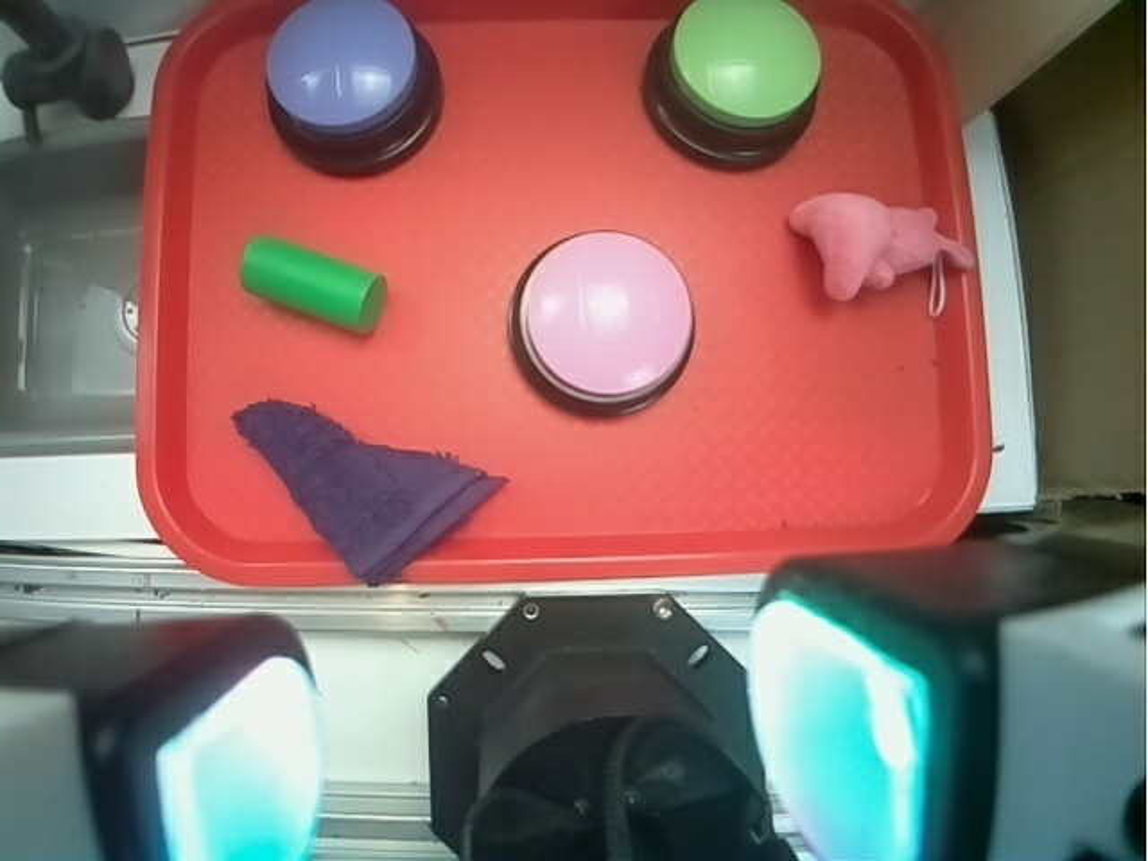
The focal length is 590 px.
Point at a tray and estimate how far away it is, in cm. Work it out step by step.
Location: (822, 426)
Edges: (142, 293), (978, 293)
Apparent size = 978 - 142 = 836 px
True size ≈ 42.0 cm
Distance = focal length · true size / apparent size = 590 · 42.0 / 836 = 29.6 cm
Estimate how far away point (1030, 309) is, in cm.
30.9
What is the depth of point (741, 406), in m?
0.30
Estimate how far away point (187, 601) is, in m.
0.28
